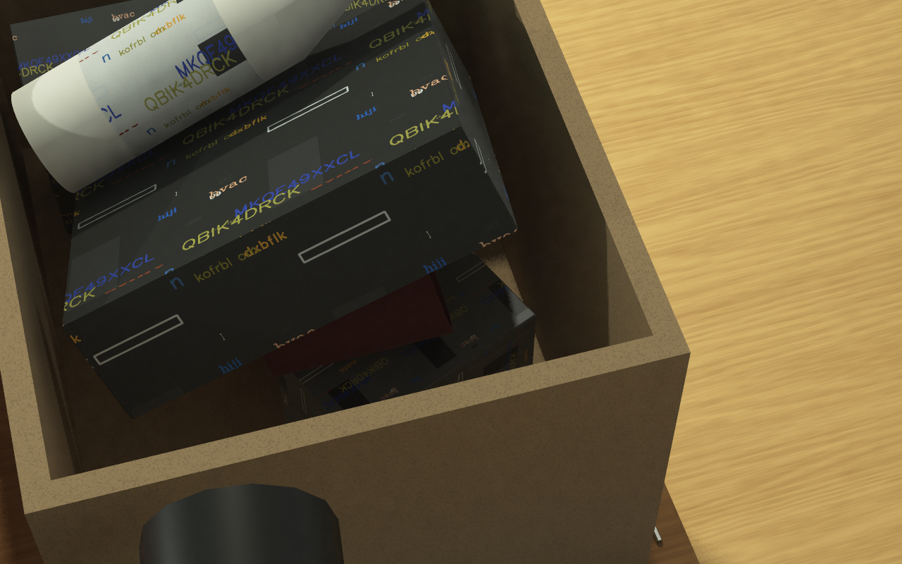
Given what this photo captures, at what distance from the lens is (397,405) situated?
802mm

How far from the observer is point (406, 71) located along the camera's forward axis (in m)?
0.891

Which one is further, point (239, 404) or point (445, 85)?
point (239, 404)

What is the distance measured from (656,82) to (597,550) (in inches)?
54.52

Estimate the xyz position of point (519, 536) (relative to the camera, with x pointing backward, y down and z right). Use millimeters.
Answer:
(-921, 129, 34)

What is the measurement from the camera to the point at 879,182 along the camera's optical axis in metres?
2.185

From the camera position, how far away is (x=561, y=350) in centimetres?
102.0

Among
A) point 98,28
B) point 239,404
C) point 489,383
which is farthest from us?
point 239,404

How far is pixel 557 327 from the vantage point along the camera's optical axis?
101.7 centimetres

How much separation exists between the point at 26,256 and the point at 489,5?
285mm

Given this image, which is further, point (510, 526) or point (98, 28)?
point (98, 28)

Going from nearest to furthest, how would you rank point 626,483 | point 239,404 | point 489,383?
point 489,383
point 626,483
point 239,404

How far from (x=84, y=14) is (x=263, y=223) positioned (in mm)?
221

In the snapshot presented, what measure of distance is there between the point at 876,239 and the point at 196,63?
1.385 m

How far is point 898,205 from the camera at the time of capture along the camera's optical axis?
2165 mm

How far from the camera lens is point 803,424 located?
1.992 metres

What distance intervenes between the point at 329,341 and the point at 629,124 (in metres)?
1.342

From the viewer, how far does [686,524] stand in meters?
1.921

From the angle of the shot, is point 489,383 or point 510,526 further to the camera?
point 510,526

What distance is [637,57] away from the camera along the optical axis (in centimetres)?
230.0

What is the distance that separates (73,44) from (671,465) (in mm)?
1126

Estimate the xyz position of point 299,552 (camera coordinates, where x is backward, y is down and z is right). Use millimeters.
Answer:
(-661, 98, -55)

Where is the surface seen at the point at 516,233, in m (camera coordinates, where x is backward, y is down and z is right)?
(-1.069, -0.028, 0.039)
